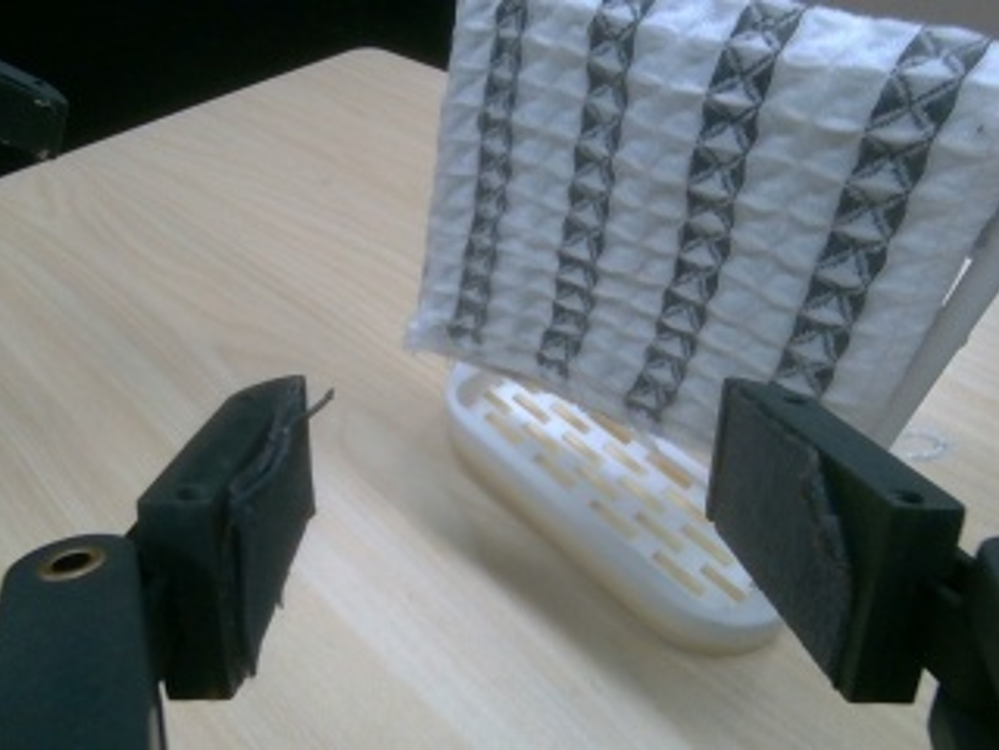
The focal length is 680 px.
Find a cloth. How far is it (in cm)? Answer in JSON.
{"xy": [728, 164], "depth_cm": 15.7}
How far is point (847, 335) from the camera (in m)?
0.156
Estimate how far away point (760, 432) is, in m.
0.087
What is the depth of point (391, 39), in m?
1.513
